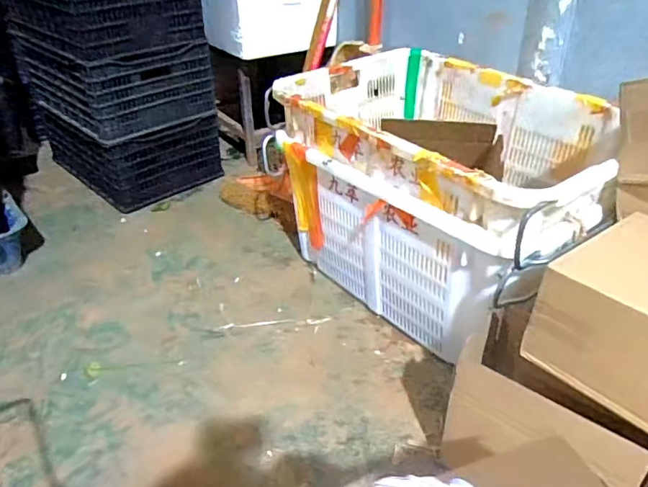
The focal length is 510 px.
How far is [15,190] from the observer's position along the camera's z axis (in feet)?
5.614

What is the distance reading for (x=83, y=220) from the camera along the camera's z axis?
4.662 ft

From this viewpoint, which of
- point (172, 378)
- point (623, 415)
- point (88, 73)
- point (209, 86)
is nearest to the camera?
point (623, 415)

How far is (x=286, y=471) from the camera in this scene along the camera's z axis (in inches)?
33.13

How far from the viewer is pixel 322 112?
983mm

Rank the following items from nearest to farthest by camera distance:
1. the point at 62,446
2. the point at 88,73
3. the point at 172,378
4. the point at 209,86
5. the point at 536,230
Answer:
the point at 536,230
the point at 62,446
the point at 172,378
the point at 88,73
the point at 209,86

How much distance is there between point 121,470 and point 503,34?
116.6cm

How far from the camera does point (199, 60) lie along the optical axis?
1554mm

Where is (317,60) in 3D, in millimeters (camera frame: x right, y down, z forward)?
(-17, -510, 1433)

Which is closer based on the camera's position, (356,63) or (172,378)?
(172,378)

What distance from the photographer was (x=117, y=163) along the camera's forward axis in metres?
1.535

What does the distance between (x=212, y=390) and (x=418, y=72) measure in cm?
88.1

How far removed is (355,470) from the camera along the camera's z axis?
0.845m

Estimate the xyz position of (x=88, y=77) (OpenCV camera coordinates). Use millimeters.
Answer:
(-647, -455, 1408)

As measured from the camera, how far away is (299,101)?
1013mm

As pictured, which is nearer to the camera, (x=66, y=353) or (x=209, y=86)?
(x=66, y=353)

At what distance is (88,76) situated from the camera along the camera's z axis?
4.617 ft

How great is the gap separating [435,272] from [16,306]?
93.4 cm

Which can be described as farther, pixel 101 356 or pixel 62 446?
pixel 101 356

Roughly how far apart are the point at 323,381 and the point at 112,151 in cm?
96.7

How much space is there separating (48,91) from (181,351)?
955mm

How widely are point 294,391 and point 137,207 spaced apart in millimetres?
915

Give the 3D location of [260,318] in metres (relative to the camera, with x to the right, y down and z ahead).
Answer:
(-0.142, 0.167, 1.142)
